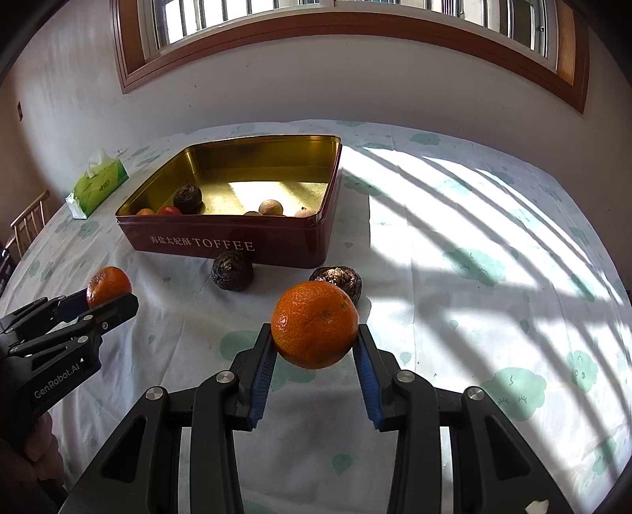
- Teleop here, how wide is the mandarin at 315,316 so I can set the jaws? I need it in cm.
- Approximately 3.8 cm.
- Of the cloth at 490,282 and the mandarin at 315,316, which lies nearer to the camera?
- The mandarin is in front.
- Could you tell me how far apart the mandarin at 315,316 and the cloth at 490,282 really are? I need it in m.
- Looks like 0.177 m.
